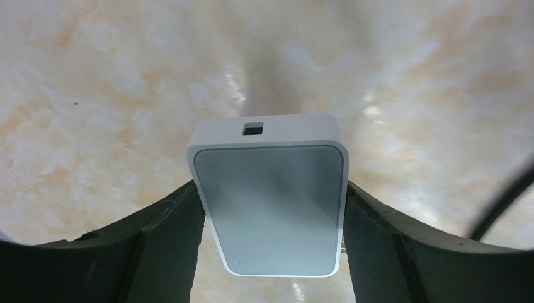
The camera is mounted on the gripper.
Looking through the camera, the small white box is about 11 centimetres away.
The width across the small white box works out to 6 centimetres.
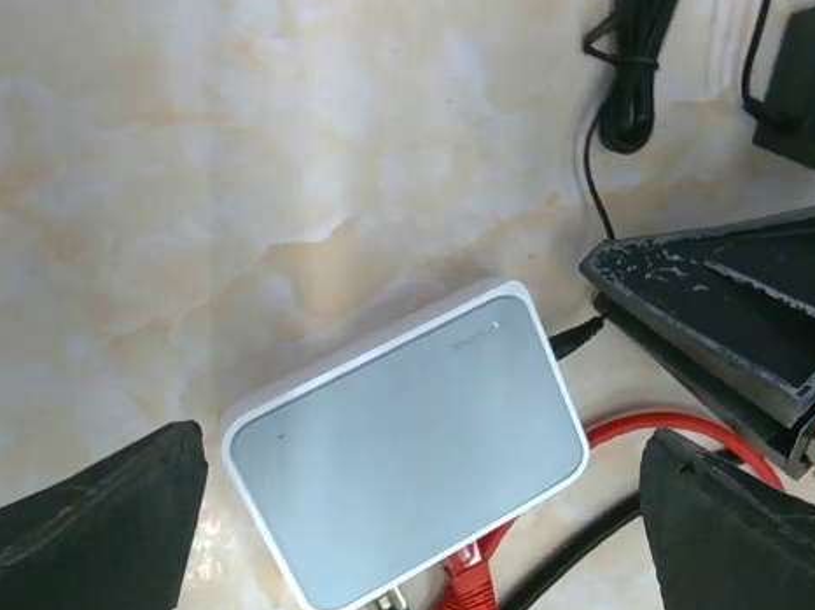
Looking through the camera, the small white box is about 23 centimetres away.
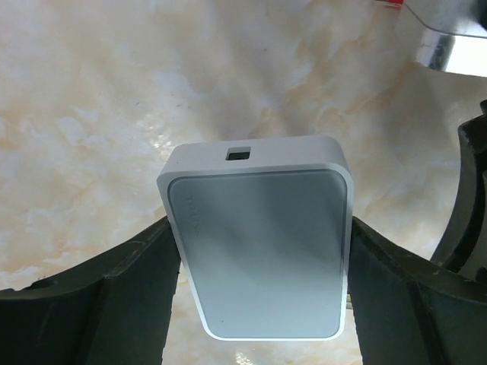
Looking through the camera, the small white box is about 11 centimetres away.
